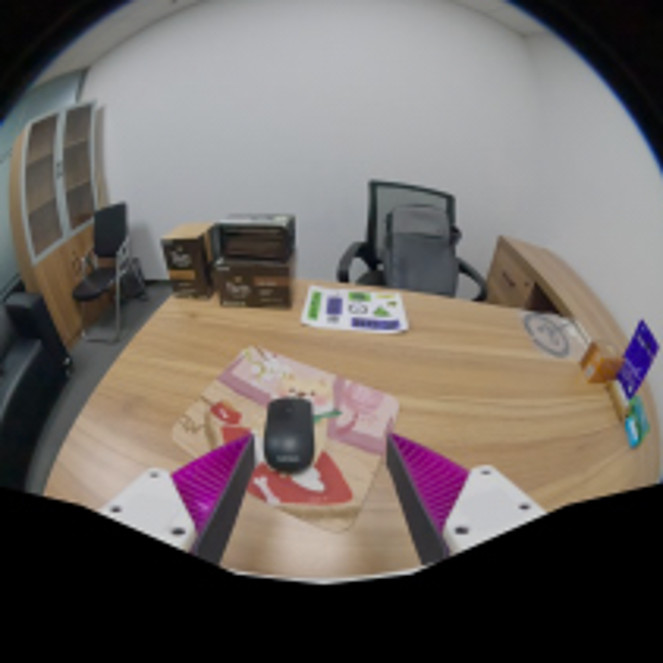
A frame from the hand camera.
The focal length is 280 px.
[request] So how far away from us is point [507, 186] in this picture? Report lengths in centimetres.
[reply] ~127.4 centimetres
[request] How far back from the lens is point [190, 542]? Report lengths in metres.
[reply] ~0.056 metres
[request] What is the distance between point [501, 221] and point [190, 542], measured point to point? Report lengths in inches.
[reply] ~76.6 inches
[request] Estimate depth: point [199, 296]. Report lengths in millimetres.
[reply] ~545 millimetres
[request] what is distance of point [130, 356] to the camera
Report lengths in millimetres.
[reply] ~400 millimetres
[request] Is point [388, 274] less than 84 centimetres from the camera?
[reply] no
